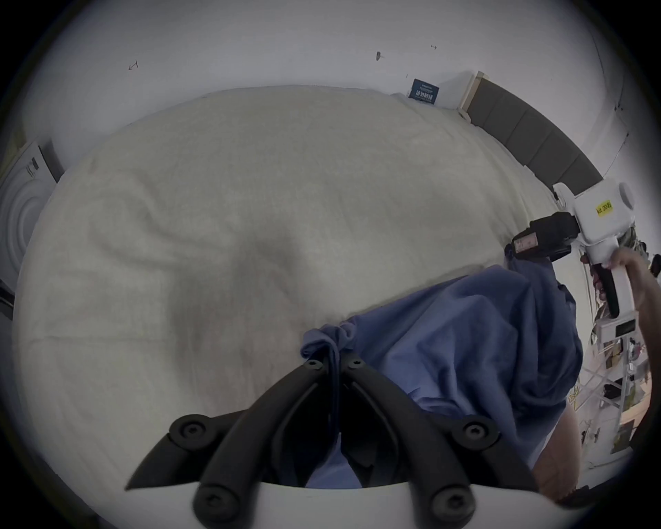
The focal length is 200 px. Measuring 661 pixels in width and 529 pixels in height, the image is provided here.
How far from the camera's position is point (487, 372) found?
0.395ft

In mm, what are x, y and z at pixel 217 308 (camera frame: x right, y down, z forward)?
(-84, 32, 128)

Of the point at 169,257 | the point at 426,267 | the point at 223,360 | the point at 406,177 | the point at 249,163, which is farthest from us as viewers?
the point at 406,177

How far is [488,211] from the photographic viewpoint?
0.830 ft

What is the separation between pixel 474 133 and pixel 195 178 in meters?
0.930

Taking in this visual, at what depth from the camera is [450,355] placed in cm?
13.4

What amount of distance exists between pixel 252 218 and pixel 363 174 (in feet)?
0.482

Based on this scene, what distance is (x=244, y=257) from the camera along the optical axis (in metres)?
0.150

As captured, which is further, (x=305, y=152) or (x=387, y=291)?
(x=305, y=152)

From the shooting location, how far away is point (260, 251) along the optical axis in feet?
0.509

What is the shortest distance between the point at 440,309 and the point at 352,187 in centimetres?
15.8

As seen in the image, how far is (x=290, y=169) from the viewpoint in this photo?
0.212 metres

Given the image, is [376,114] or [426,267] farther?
[376,114]

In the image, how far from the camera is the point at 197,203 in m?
0.170

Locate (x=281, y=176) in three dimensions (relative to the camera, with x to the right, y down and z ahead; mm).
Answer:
(-56, -100, 203)

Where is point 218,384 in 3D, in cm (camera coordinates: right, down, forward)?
(-7.7, 8.1, 10.4)

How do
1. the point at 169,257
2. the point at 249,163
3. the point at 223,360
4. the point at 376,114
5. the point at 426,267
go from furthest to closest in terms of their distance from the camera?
the point at 376,114
the point at 249,163
the point at 426,267
the point at 169,257
the point at 223,360

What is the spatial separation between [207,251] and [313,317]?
4.15 inches

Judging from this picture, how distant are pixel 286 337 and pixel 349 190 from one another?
164mm

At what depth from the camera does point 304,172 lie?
8.38 inches

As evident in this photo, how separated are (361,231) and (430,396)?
0.525ft

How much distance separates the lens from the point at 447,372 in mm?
128

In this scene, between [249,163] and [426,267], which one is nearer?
[426,267]
